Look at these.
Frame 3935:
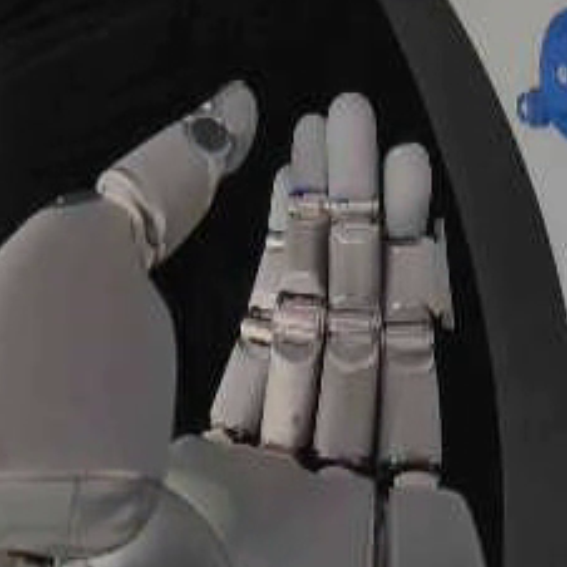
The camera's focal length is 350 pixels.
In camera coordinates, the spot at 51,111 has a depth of 84.2cm.
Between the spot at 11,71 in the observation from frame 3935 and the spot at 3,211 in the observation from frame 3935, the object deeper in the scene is the spot at 11,71 in the observation from frame 3935.
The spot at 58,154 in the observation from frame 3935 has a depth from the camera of 80.4cm.
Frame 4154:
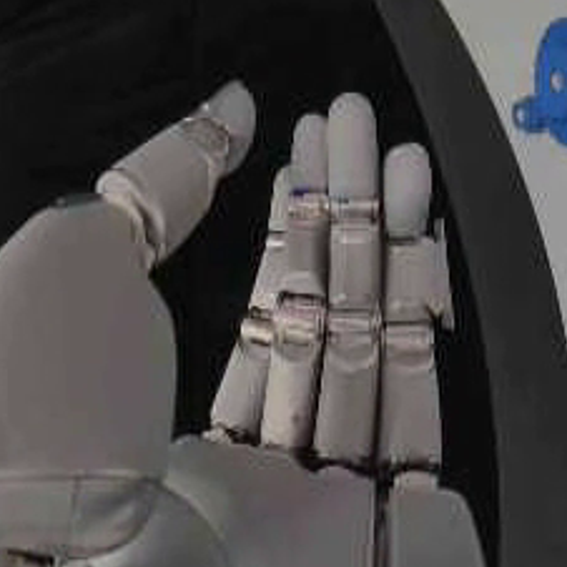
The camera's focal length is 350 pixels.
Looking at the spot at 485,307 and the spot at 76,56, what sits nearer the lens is the spot at 485,307.
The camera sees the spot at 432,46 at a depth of 33.2cm.
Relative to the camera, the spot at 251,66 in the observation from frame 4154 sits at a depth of 82.1cm.
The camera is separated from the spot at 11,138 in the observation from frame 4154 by 83.6cm.
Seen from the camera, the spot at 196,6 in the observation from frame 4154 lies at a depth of 89.2cm.
